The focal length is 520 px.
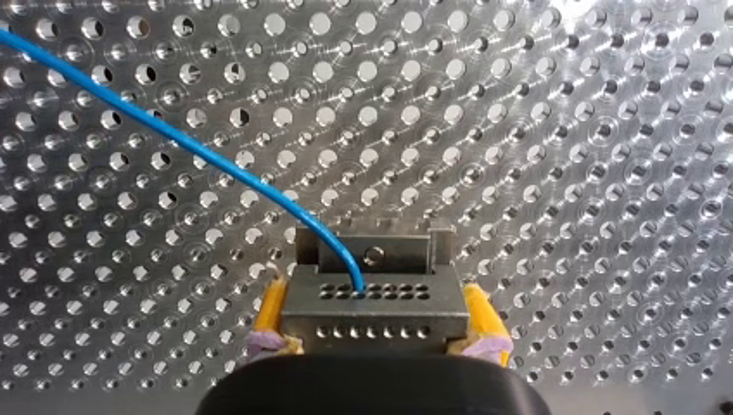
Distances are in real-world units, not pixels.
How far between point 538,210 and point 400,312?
6.71 inches

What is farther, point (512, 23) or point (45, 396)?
point (45, 396)

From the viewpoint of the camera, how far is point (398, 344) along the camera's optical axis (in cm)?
11.3

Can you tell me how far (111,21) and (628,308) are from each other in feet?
0.952

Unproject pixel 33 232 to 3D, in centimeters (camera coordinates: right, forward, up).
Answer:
(-16.9, 26.4, -0.5)

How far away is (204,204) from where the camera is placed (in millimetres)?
259

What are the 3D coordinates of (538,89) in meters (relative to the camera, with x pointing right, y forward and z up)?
(0.078, 0.239, 0.061)

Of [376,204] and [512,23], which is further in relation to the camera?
[376,204]

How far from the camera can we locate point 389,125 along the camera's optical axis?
245 mm

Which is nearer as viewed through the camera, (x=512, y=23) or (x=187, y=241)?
(x=512, y=23)

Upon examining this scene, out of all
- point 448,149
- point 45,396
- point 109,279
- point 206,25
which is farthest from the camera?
point 45,396

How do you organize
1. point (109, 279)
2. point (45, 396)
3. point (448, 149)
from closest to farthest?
point (448, 149), point (109, 279), point (45, 396)

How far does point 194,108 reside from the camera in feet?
0.793

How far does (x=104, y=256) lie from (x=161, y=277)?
0.030m

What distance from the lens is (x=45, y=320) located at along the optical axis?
0.929ft

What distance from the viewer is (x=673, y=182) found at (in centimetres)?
25.5

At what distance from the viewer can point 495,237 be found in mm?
266

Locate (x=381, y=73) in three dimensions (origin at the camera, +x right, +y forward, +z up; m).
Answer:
(0.006, 0.236, 0.067)

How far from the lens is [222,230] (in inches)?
10.40

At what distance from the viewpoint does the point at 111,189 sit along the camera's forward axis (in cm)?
25.6

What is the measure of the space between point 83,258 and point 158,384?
0.084m

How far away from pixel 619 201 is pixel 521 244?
52 millimetres

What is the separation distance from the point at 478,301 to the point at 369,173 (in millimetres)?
140
